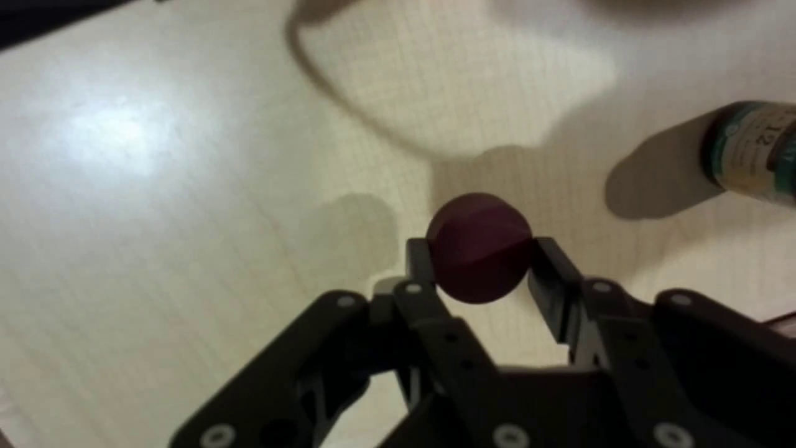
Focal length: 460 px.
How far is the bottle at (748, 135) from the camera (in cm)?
23.0
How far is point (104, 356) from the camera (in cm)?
23.4
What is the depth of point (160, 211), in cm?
21.3
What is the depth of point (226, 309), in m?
0.235
